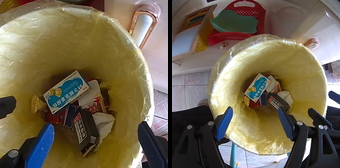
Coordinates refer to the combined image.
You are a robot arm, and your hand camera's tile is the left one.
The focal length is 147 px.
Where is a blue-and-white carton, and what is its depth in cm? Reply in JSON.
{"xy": [67, 92], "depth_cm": 34.3}
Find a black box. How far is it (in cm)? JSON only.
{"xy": [84, 129], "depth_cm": 29.1}
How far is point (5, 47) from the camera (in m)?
0.189
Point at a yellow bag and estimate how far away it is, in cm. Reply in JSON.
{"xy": [6, 49], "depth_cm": 19.4}
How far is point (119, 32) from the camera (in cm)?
14.5
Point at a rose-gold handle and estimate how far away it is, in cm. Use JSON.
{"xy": [143, 25], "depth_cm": 15.6}
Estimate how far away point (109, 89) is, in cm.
31.1
